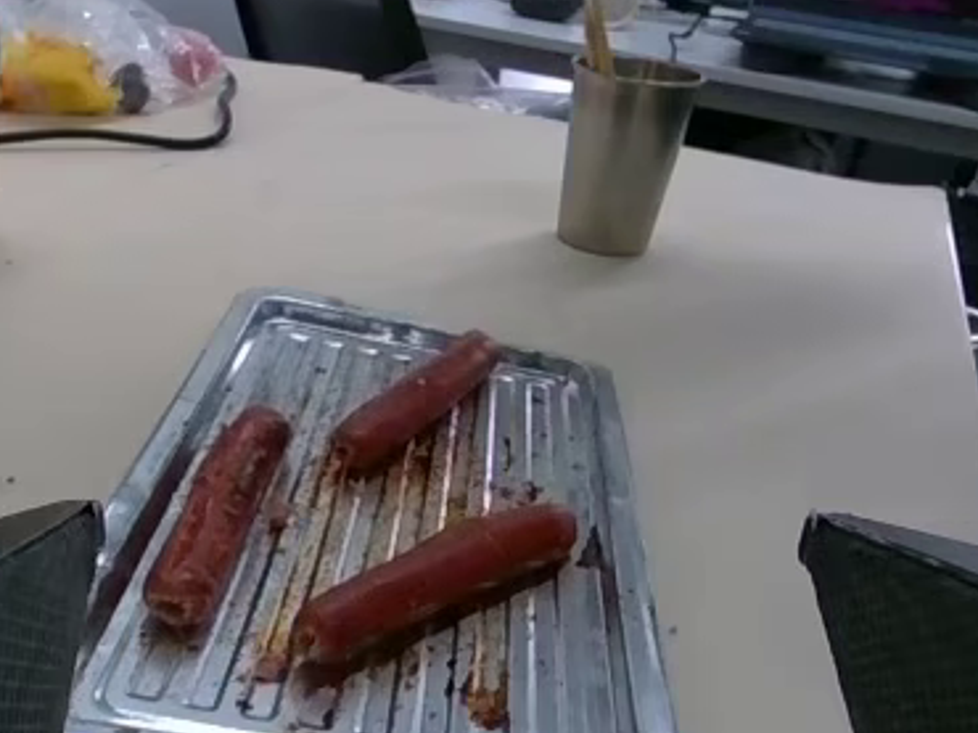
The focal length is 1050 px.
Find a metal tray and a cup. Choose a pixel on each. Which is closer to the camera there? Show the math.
Metal tray: pixel (556, 662), depth ≈ 24.9 cm
Cup: pixel (627, 117), depth ≈ 50.7 cm
Compare the depths: 24.9 < 50.7
Closer to the camera: metal tray
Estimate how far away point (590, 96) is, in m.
0.51
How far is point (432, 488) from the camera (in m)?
0.31
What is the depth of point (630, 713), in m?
0.23
